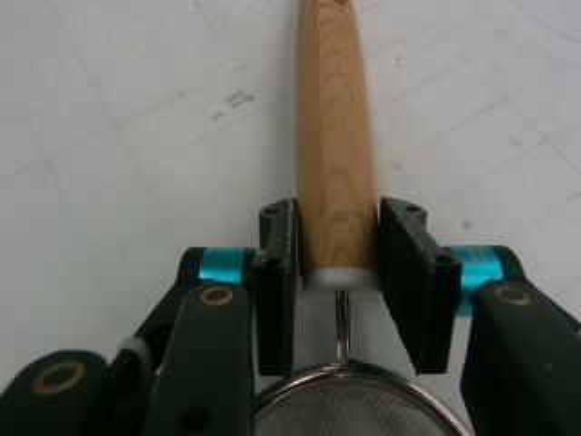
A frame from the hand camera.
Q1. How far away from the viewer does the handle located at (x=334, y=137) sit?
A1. The handle located at (x=334, y=137) lies at roughly 3.8 inches from the camera.

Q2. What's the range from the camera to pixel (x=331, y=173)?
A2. Relative to the camera, pixel (x=331, y=173) sits at a depth of 3.7 inches.

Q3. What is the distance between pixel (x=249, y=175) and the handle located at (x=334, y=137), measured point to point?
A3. The direct distance between pixel (x=249, y=175) and the handle located at (x=334, y=137) works out to 1.4 inches.

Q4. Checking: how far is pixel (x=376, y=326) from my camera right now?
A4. The distance between the lens and pixel (x=376, y=326) is 4.2 inches.

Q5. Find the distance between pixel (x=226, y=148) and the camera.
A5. Along the camera's viewing axis, pixel (x=226, y=148) is 5.0 inches out.

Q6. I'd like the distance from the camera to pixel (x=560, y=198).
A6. The range from the camera to pixel (x=560, y=198) is 4.7 inches.

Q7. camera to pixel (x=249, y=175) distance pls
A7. Pixel (x=249, y=175) lies at roughly 4.8 inches from the camera.

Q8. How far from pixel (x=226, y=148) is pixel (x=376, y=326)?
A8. Going straight from pixel (x=376, y=326) to pixel (x=226, y=148) covers 2.8 inches.

